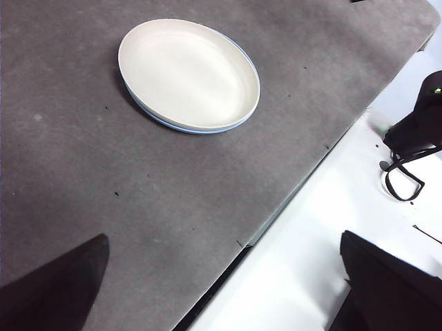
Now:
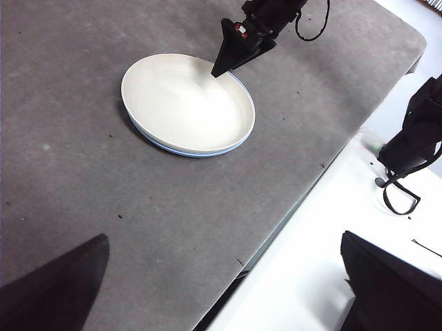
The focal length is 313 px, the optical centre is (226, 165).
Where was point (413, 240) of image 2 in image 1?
[414, 226]
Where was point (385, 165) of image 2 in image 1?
[390, 149]
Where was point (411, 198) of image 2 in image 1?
[415, 183]
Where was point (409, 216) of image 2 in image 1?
[411, 202]
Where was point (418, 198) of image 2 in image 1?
[422, 184]
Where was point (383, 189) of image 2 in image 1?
[386, 173]
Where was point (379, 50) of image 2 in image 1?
[391, 25]
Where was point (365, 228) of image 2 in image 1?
[367, 212]
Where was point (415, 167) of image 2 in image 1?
[422, 152]
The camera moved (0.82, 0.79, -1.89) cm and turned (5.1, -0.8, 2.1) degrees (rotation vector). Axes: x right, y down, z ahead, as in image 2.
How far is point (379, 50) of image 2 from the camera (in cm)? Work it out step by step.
In image 1: (391, 25)
Lens distortion: small
Corrected for the turn = (391, 25) rotated by (-5.1, 0.8, -2.1) degrees = (386, 51)
Shift in x = 386 - 379 = 7 px, too small to triangulate
Depth by eye ≈ 74.5 cm
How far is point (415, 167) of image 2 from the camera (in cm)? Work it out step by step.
In image 1: (422, 152)
Lens distortion: small
Corrected for the turn = (422, 152) rotated by (-5.1, 0.8, -2.1) degrees = (428, 173)
Shift in x = 428 - 415 = 13 px
Pixels from centre = 428 - 226 = 202 px
Depth = (focal length × move right - pixels from centre × move ahead) / shift = (313 × 0.82 - 202 × (-1.89)) / 13 = (256.66 - (-381.78)) / 13 = 638.44 / 13 = 49.1 cm
